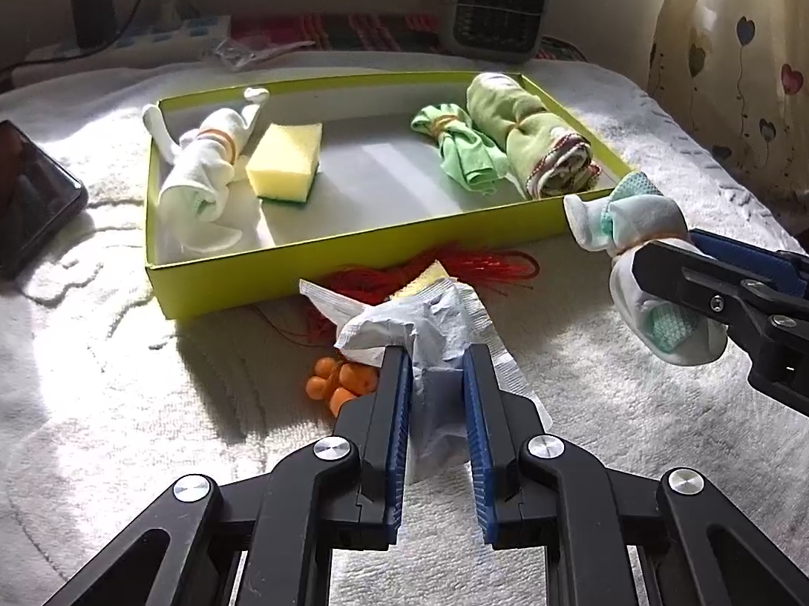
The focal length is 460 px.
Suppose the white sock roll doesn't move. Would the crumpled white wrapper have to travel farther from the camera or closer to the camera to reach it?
Farther.
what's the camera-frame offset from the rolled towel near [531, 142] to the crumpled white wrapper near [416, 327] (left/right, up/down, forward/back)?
64 millimetres left, 82 millimetres down and 155 millimetres back.
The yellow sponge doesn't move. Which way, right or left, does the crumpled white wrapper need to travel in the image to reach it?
Left.
